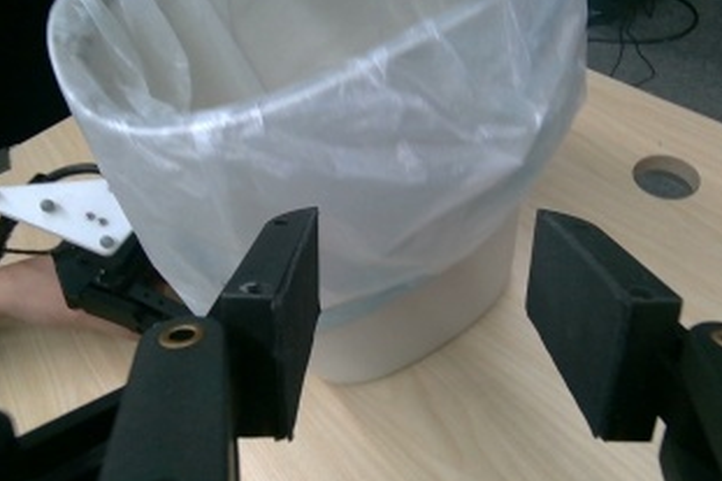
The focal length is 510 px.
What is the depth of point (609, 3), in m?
1.59
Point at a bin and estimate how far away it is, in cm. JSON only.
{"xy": [349, 105], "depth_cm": 15.3}
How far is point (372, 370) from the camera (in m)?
0.32
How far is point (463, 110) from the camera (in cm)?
16.4
